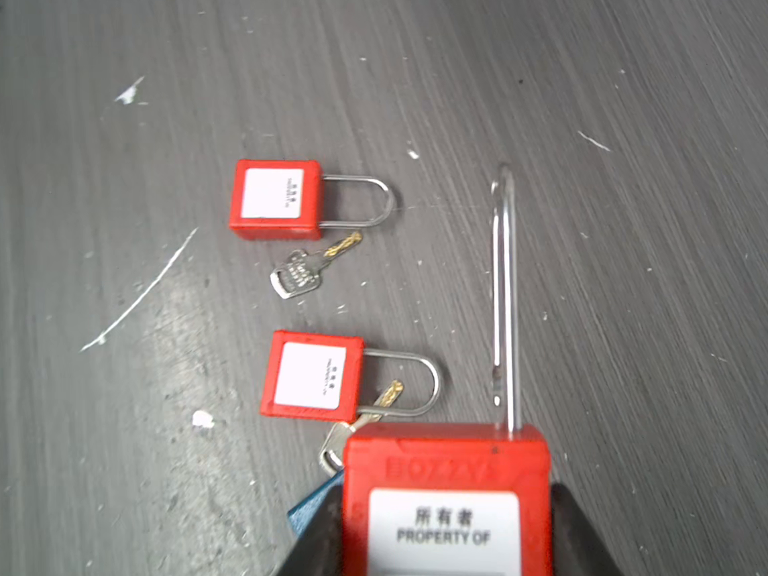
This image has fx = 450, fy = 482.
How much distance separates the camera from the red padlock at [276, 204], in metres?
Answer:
roughly 0.244 m
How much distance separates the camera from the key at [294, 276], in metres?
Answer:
roughly 0.252 m
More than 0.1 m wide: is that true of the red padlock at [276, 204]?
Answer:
no
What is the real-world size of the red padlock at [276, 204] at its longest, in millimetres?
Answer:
roughly 89 mm
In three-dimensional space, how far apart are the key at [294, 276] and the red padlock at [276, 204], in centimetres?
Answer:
roughly 3.9 cm
